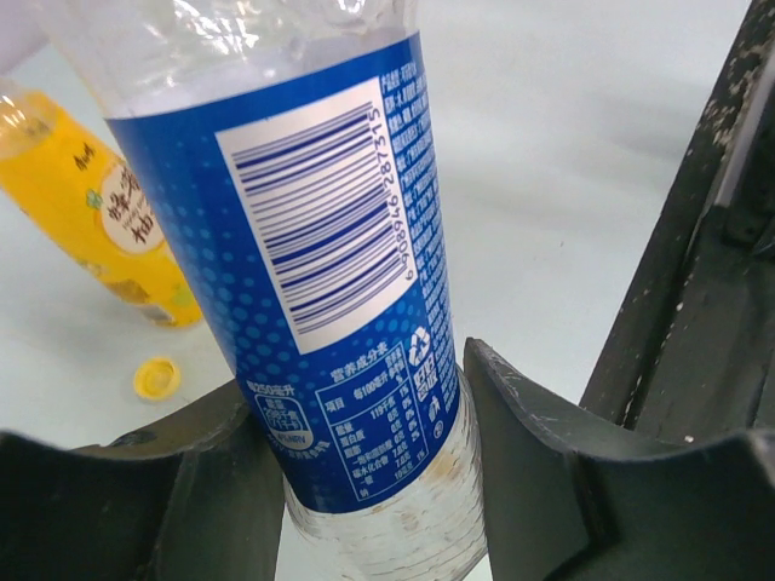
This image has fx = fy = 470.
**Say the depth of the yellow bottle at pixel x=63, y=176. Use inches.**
Roughly 9.3 inches from the viewpoint.

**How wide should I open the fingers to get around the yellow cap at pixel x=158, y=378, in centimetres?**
3.1 centimetres or so.

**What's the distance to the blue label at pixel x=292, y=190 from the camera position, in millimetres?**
It's roughly 66 millimetres from the lens.

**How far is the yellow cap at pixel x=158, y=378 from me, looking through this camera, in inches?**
It's 13.4 inches away.

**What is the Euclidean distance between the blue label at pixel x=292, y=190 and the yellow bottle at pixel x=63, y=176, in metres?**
My estimate is 0.233 metres.

